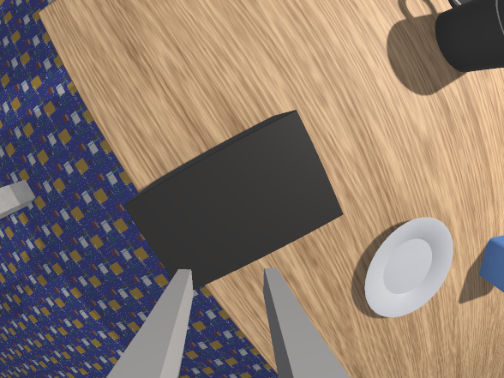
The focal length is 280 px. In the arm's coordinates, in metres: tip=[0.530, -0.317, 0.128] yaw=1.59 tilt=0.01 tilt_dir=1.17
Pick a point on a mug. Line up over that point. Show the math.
Mug: at (484, 37)
Where the gripper would land: (227, 228)
Error right in the image ≈ 0.277 m
Error up in the image ≈ 0.198 m
Image right, in the arm's axes = (cos(yaw), sin(yaw)) = (cos(1.59), sin(1.59)) = (-0.019, 1.000)
Image up, in the arm's axes = (-sin(yaw), cos(yaw)) = (-1.000, -0.019)
Move = error right × image right + error up × image up = 0.277 × (-0.019, 1.000) + 0.198 × (-1.000, -0.019) = (-0.203, 0.273) m
New position = tip + move = (0.530, -0.317) + (-0.203, 0.273) = (0.327, -0.044) m
Length of the move = √((-0.203)² + 0.273²) = 0.340 m
Lined up before the move (within 0.02 m)? 0.340 ≥ 0.02, so no
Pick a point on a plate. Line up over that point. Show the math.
Plate: at (409, 267)
Where the gripper would land: (227, 228)
Error right in the image ≈ 0.251 m
Error up in the image ≈ -0.103 m
Image right, in the arm's axes = (cos(yaw), sin(yaw)) = (cos(1.59), sin(1.59)) = (-0.019, 1.000)
Image up, in the arm's axes = (-sin(yaw), cos(yaw)) = (-1.000, -0.019)
Move = error right × image right + error up × image up = 0.251 × (-0.019, 1.000) + (-0.103) × (-1.000, -0.019) = (0.098, 0.253) m
New position = tip + move = (0.530, -0.317) + (0.098, 0.253) = (0.628, -0.064) m
Length of the move = √(0.098² + 0.253²) = 0.271 m
Lined up before the move (within 0.02 m)? 0.271 ≥ 0.02, so no
